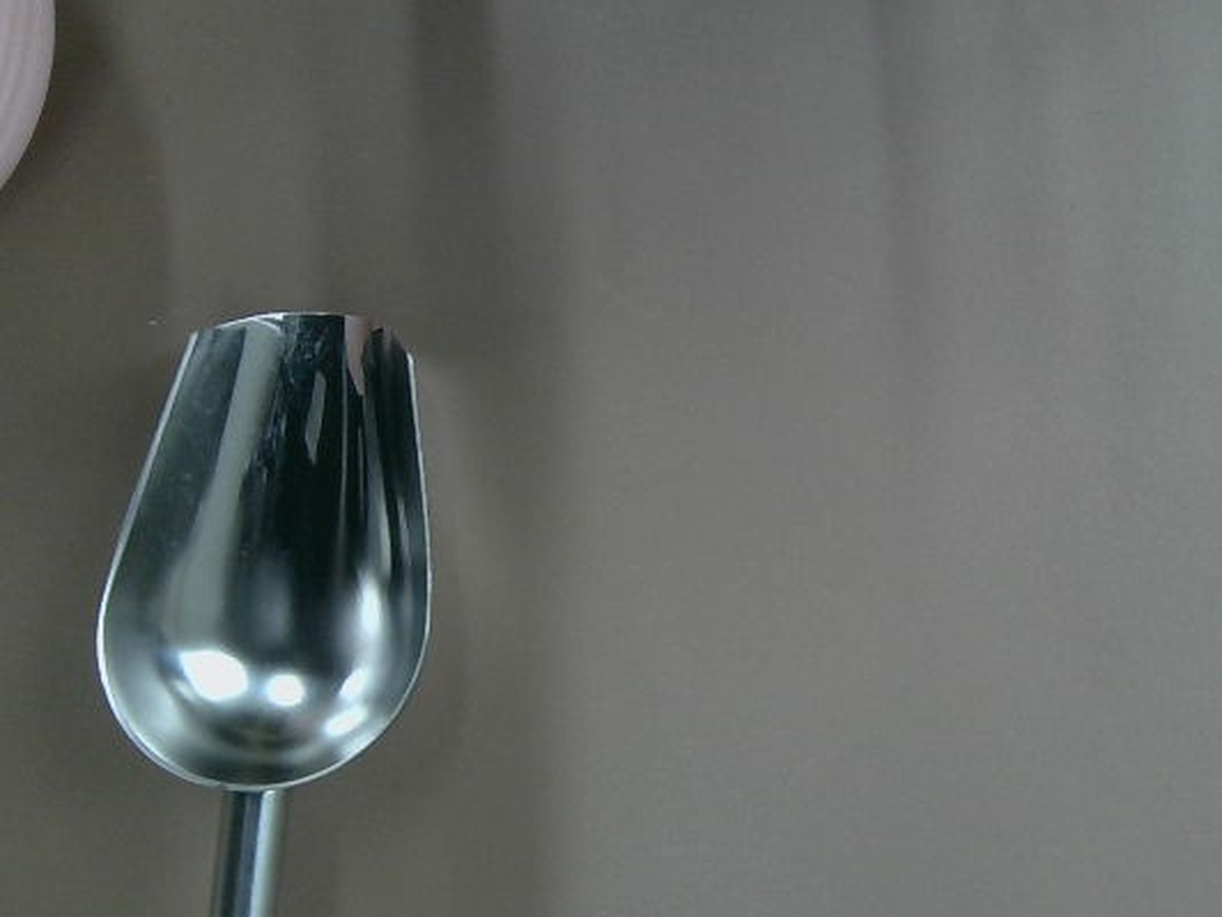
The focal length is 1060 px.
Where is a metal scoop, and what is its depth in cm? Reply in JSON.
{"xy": [263, 628], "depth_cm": 31.4}
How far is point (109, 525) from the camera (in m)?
0.353
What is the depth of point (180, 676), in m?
0.311
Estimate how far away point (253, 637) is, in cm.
31.3
